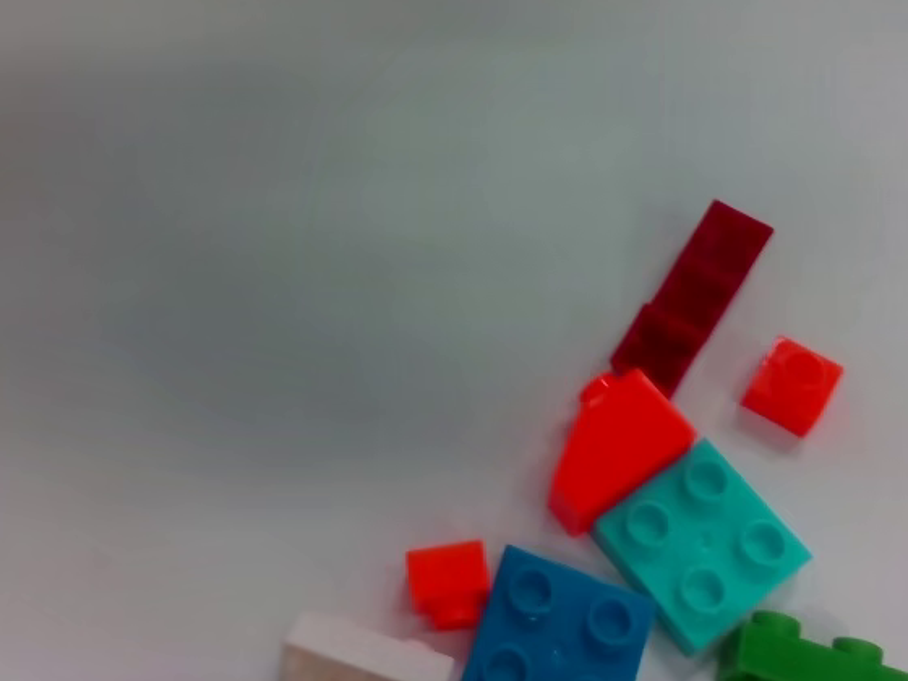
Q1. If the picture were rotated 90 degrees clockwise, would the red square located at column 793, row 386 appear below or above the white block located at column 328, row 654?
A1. Below

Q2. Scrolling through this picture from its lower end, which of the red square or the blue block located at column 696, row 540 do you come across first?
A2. The blue block

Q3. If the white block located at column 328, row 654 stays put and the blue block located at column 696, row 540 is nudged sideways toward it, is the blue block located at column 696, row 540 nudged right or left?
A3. Left

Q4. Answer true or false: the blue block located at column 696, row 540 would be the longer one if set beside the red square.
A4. True

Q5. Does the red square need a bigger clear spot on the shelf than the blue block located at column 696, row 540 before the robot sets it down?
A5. No

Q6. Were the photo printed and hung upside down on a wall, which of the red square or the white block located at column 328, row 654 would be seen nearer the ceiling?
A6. The white block

